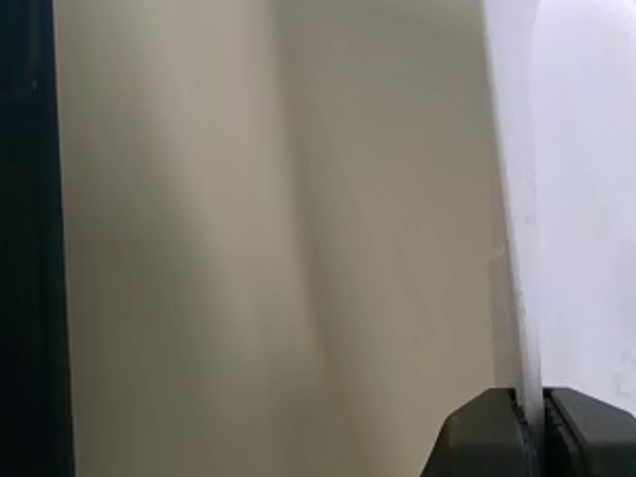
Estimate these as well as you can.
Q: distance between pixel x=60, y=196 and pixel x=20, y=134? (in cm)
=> Roughly 1.1 cm.
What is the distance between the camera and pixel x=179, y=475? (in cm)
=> Roughly 13.9 cm.
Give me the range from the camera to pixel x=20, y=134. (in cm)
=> Roughly 14.1 cm.
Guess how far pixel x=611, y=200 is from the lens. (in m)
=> Roughly 0.140 m.
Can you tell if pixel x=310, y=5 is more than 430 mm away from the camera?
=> No.
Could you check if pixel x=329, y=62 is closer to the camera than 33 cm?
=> Yes.
